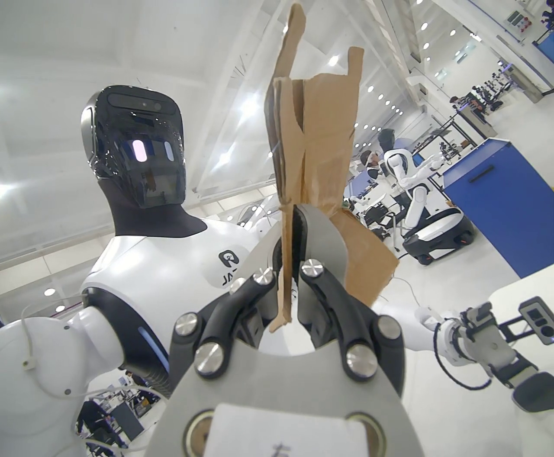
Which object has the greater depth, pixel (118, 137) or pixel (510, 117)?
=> pixel (510, 117)
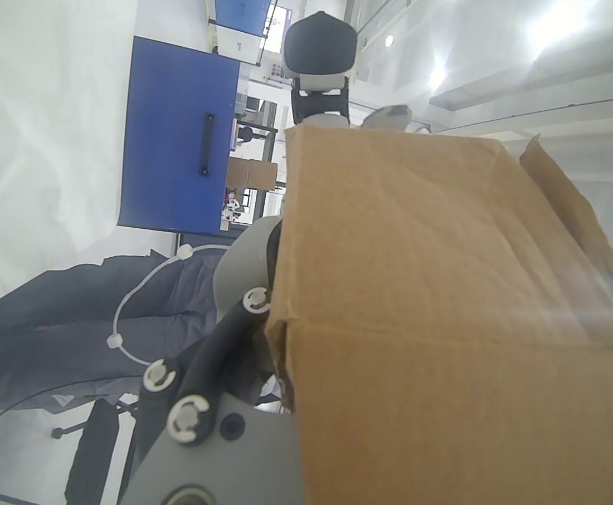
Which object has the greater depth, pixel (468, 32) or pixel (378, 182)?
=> pixel (468, 32)
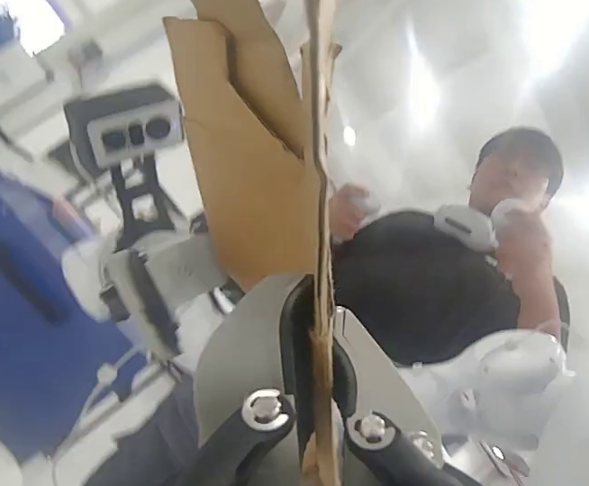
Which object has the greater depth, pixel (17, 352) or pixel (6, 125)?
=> pixel (6, 125)
